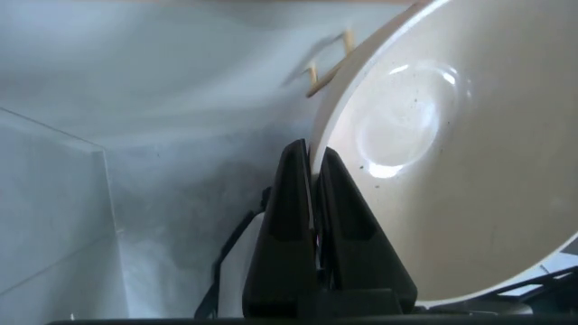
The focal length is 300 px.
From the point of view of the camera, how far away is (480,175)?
16.6 centimetres

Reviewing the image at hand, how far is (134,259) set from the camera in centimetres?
84.6

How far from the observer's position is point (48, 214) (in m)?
0.464

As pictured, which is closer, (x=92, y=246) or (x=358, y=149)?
(x=358, y=149)

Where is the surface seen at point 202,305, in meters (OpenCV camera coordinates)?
(-0.200, 0.327, 0.689)

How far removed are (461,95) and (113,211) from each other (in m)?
0.892

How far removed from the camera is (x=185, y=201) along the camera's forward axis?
87.7 centimetres

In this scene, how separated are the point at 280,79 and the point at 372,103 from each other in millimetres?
250

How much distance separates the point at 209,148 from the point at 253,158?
0.135m

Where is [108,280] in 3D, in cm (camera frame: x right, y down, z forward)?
(-44.3, 28.1, 72.2)

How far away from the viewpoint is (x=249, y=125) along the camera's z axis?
0.706 meters

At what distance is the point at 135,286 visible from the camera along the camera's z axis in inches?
33.61

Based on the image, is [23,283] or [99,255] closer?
[23,283]

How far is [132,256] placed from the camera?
84.3cm

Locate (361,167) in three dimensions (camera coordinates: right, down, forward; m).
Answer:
(0.041, 0.000, 0.164)

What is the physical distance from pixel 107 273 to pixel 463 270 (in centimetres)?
80.7

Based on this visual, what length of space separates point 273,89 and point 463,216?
0.316m

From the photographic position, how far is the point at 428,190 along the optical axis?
175 millimetres

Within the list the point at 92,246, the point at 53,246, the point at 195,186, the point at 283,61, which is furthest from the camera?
the point at 195,186

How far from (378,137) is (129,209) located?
0.845 meters

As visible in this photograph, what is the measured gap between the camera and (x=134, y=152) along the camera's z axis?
32.15 inches

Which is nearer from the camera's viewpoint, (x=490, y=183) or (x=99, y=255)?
(x=490, y=183)

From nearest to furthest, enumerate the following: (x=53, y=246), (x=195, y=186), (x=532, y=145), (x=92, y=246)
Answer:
(x=532, y=145)
(x=53, y=246)
(x=92, y=246)
(x=195, y=186)
